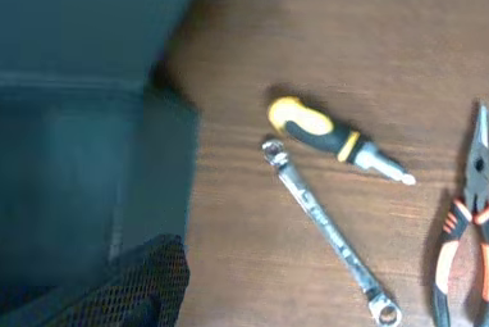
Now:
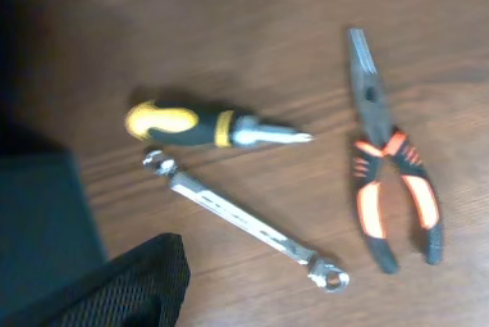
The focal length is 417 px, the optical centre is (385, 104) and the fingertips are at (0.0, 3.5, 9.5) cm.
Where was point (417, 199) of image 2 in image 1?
[488, 271]
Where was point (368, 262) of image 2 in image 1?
[420, 311]
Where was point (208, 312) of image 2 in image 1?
[255, 302]
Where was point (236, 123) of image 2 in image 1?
[359, 145]
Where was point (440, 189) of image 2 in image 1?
out of view
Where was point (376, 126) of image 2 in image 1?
[476, 194]
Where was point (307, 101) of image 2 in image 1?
[421, 150]
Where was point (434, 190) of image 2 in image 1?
out of view
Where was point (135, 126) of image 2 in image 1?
[275, 113]
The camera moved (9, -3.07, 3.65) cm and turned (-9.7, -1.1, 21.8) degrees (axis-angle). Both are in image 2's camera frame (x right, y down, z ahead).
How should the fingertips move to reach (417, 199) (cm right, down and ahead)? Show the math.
Match in image 1: (488, 271)
Lens distortion: small
Without the rotation = (488, 271) rotated by (9.7, 1.1, -21.8) degrees = (532, 147)
Shift in x = 532 - 417 = 115 px
Pixels from centre = 532 - 385 = 147 px
Depth = (focal length · move right - pixels from centre · move ahead) / shift = (417 · 9 - 147 · 3.65) / 115 = (3753 - 536.55) / 115 = 3216.45 / 115 = 28.0 cm
Right of the camera = (x - centre x) · depth / focal length = (417 - 385) · 28.0 / 417 = 2.1 cm
Down from the camera = (y - centre y) · depth / focal length = (199 - 104) · 28.0 / 417 = 6.4 cm
Offset = (right, down, depth) - fingertips = (2.1, 6.4, 28.0) - (0.0, 3.5, 9.5) = (2.1, 2.9, 18.5) cm
Would the fingertips close on that exact spot? no
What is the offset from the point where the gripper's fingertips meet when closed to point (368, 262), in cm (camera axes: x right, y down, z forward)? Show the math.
Match in image 1: (420, 311)
Lens distortion: small
Without the rotation = (420, 311) rotated by (9.7, 1.1, -21.8) degrees = (483, 204)
Shift in x = 483 - 368 = 115 px
Pixels from centre = 483 - 385 = 98 px
Depth = (focal length · move right - pixels from centre · move ahead) / shift = (417 · 9 - 98 · 3.65) / 115 = (3753 - 357.7) / 115 = 3395.3 / 115 = 29.5 cm
Right of the camera = (x - centre x) · depth / focal length = (368 - 385) · 29.5 / 417 = -1.2 cm
Down from the camera = (y - centre y) · depth / focal length = (262 - 104) · 29.5 / 417 = 11.2 cm
Offset = (right, down, depth) - fingertips = (-1.2, 11.2, 29.5) - (0.0, 3.5, 9.5) = (-1.2, 7.7, 20.0) cm
Would the fingertips close on that exact spot? no
